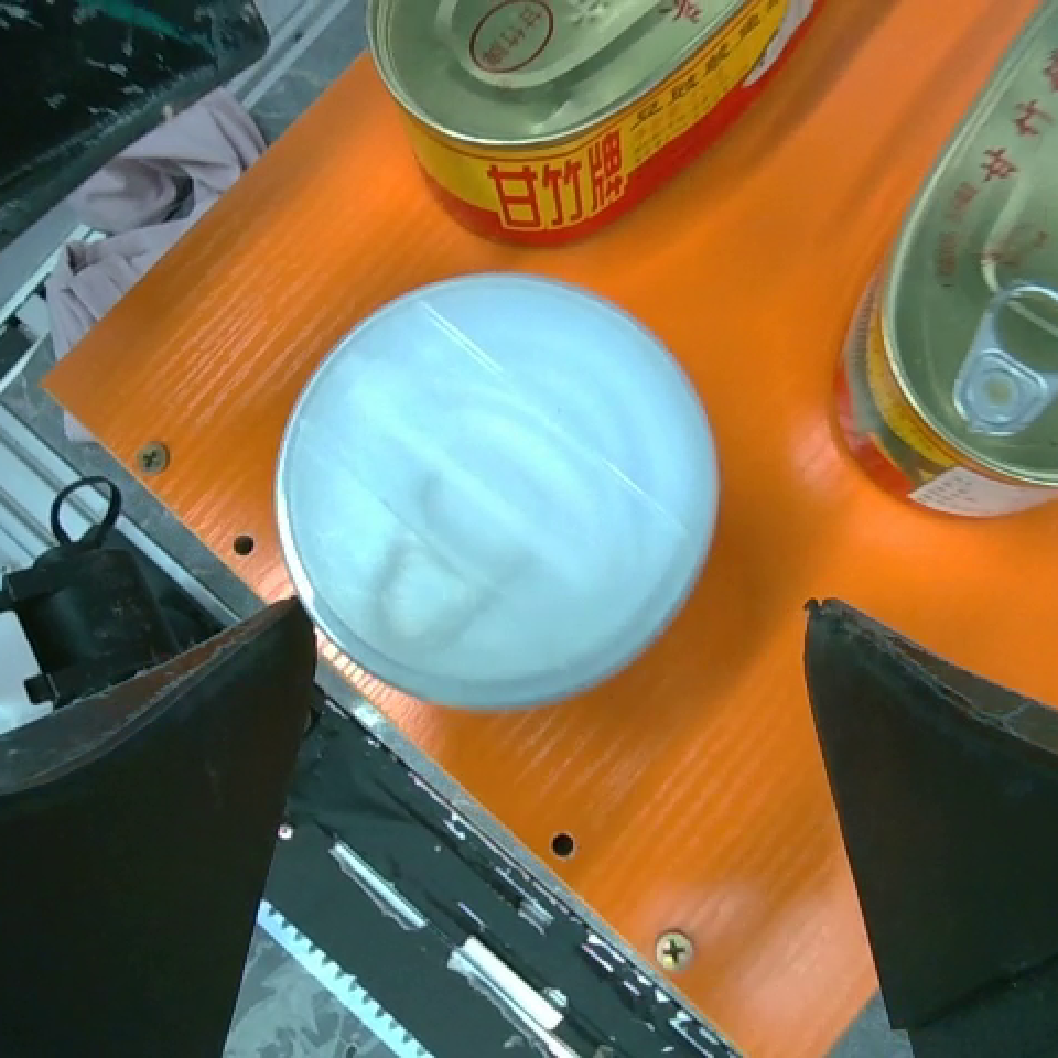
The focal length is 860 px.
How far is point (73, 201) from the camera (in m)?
0.598
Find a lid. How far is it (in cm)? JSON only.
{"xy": [501, 472], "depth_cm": 12.9}
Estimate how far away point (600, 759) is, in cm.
18.9
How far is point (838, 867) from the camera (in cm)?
18.2
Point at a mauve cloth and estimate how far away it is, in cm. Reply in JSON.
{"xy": [173, 175], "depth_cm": 57.4}
